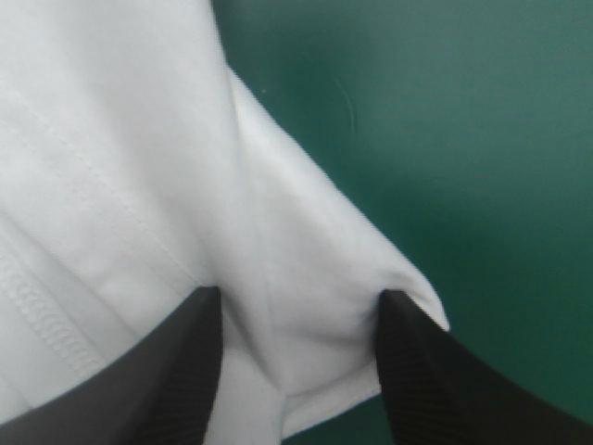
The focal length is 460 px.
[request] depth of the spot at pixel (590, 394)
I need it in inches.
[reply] 5
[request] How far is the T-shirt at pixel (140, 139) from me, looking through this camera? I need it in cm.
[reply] 10
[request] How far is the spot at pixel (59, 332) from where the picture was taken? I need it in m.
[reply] 0.12
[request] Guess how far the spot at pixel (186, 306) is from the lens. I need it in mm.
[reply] 105
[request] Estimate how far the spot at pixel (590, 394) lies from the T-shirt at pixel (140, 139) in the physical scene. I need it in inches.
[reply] 5
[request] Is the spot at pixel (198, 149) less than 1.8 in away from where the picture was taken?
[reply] No.
